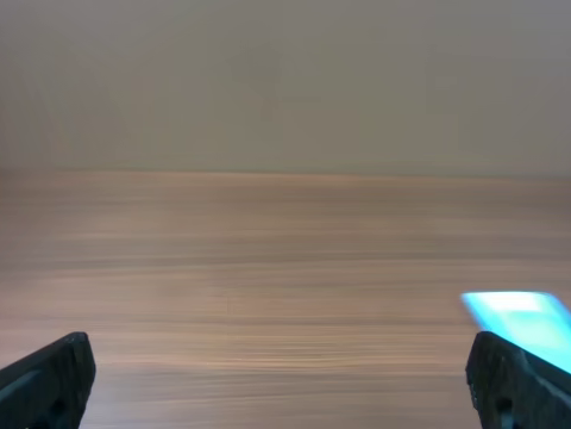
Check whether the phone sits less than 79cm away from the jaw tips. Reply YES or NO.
YES.
